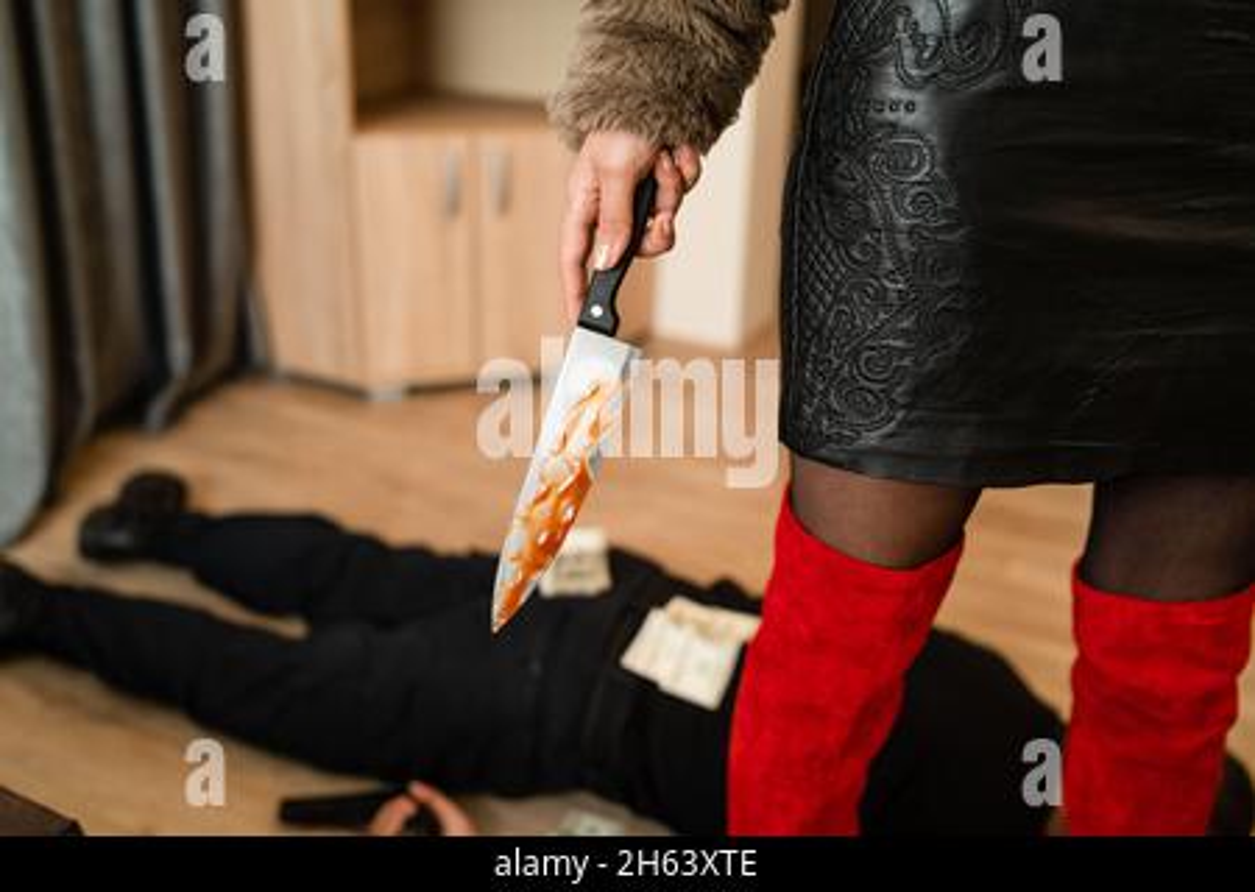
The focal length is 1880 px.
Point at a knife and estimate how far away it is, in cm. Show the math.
Location: (573, 427)
Endpoints: (500, 628), (651, 177)
Size in the image = sqrt((651 - 500)^2 + (628 - 177)^2) = 476 px
Physical size: about 29.3 cm
Depth = focal length * physical size / size in the image = 1880 * 29.3 / 476 = 115.7 cm
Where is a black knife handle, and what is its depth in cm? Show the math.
Location: (612, 280)
Endpoints: (592, 330), (653, 179)
Size in the image = sqrt((653 - 592)^2 + (330 - 179)^2) = 163 px
Physical size: about 9.9 cm
Depth = focal length * physical size / size in the image = 1880 * 9.9 / 163 = 114.2 cm
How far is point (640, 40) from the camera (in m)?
1.168
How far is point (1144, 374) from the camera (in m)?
1.167
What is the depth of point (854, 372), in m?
1.160
